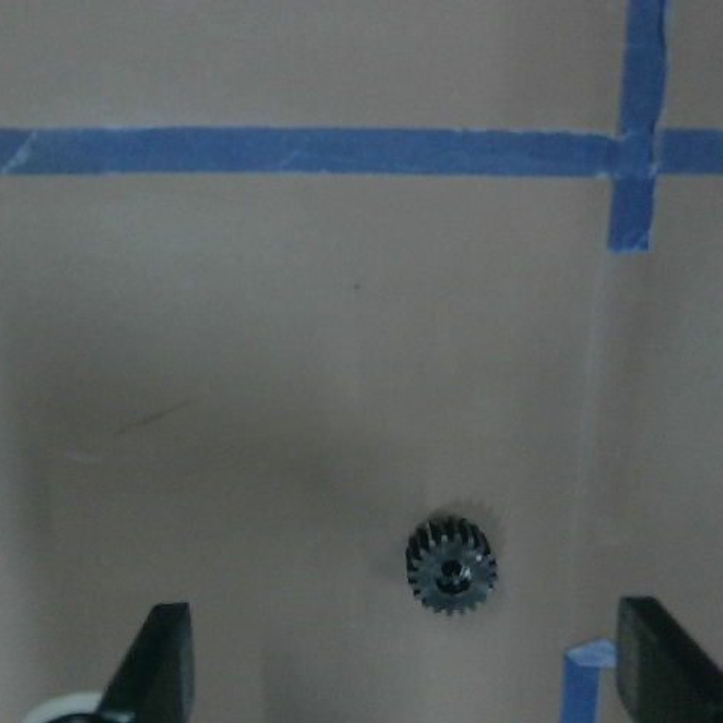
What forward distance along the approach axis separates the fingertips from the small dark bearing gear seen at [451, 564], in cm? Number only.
1.1

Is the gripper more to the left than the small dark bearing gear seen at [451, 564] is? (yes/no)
yes

